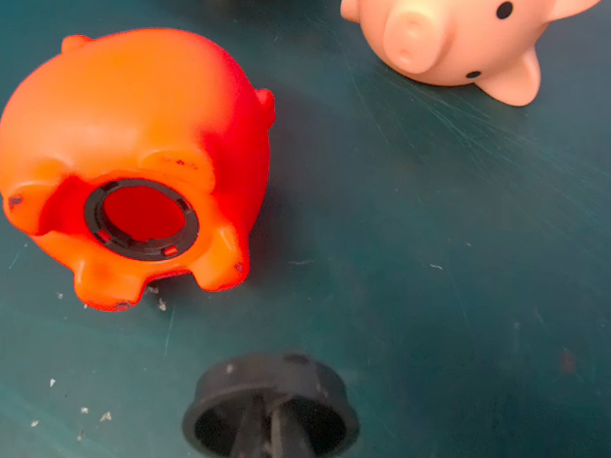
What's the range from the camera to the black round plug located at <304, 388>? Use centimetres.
9.2cm

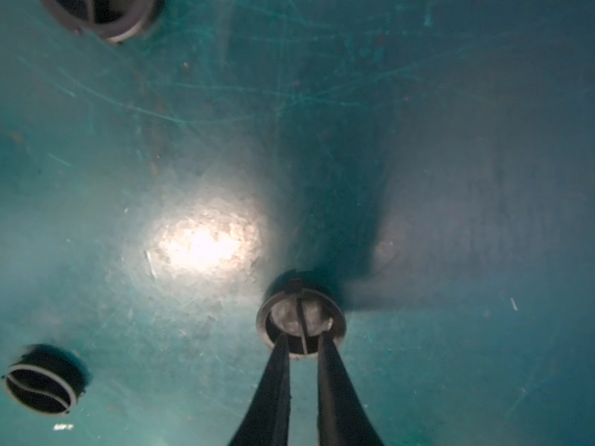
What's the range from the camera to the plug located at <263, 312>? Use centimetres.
10.5cm

